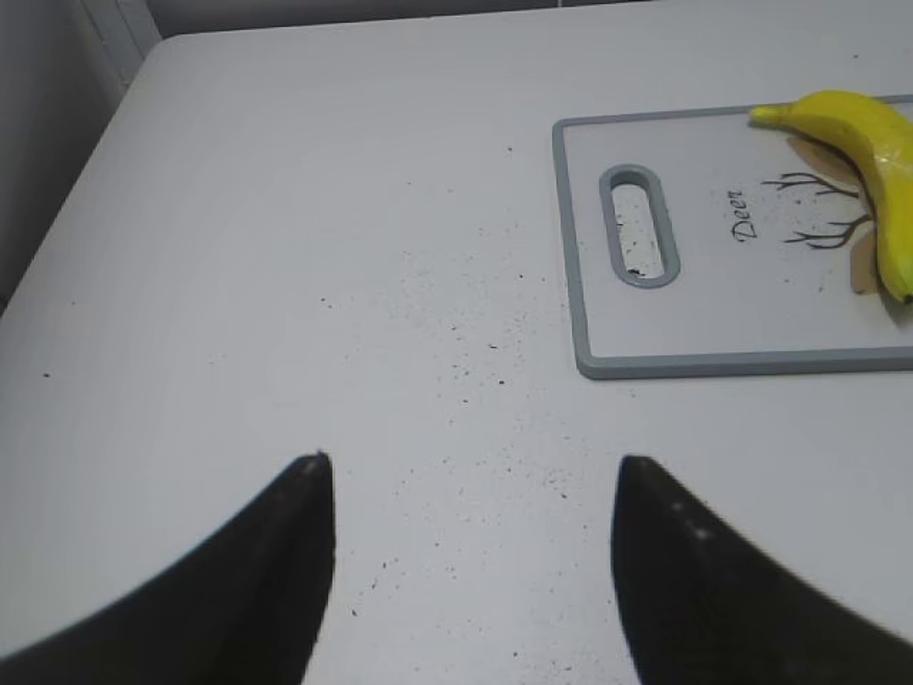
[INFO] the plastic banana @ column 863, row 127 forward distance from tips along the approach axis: 35.5 cm
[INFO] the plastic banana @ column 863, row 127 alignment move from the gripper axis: Right 24.6 cm / up 3.2 cm
